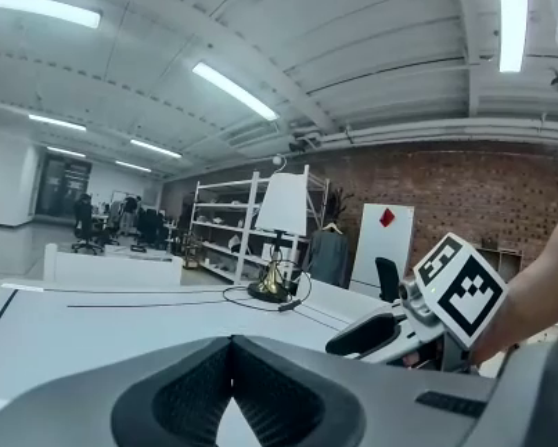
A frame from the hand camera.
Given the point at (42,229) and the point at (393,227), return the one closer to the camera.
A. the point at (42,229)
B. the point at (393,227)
B
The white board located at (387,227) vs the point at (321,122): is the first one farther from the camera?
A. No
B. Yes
A
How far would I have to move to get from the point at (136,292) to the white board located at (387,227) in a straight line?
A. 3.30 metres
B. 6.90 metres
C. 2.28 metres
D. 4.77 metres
C
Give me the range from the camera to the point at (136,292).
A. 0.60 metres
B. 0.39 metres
B
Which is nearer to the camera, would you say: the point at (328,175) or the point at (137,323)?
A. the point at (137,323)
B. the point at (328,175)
A
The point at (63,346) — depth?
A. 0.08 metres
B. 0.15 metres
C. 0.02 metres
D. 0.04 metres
B
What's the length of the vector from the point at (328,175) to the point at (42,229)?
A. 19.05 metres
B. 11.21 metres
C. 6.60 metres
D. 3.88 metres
C
